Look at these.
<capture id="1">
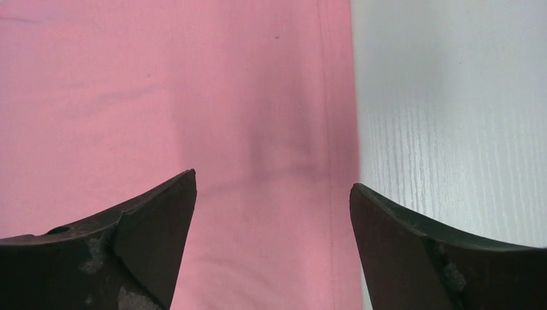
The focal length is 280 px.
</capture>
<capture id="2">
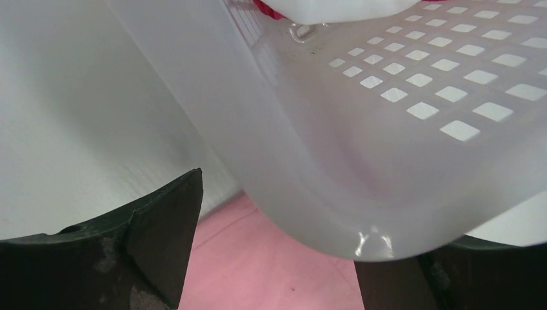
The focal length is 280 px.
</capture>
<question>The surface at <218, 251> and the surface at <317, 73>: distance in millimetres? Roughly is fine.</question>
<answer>127 mm</answer>
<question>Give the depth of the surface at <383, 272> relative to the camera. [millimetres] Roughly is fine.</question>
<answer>94 mm</answer>
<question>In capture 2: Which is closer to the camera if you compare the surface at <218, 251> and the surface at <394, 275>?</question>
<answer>the surface at <394, 275></answer>
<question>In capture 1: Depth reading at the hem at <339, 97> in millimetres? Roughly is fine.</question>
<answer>217 mm</answer>
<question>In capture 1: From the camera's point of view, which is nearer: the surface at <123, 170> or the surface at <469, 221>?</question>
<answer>the surface at <469, 221></answer>
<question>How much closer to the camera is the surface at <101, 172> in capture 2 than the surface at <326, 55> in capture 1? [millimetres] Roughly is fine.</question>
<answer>66 mm</answer>
